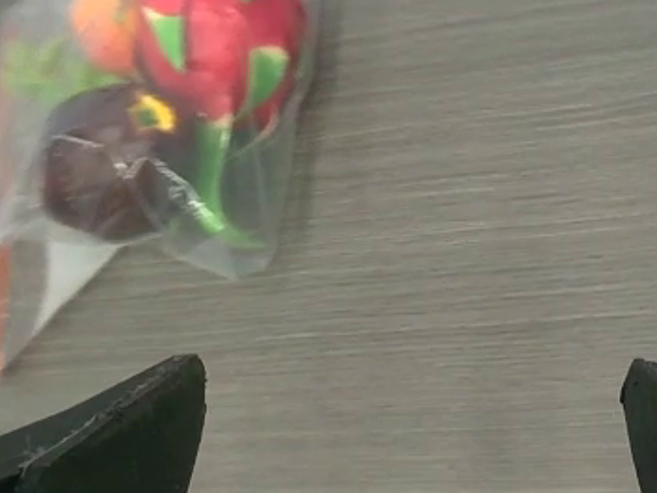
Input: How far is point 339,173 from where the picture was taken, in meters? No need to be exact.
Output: Approx. 0.43 meters.
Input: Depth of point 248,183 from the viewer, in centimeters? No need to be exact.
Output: Approx. 39 centimeters.
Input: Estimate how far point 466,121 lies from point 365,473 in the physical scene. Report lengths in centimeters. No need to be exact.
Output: Approx. 20 centimeters.
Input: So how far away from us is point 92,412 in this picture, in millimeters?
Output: Approx. 114 millimeters.
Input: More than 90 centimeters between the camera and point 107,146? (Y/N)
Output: N.
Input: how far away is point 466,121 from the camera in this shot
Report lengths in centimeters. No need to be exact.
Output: Approx. 41 centimeters.
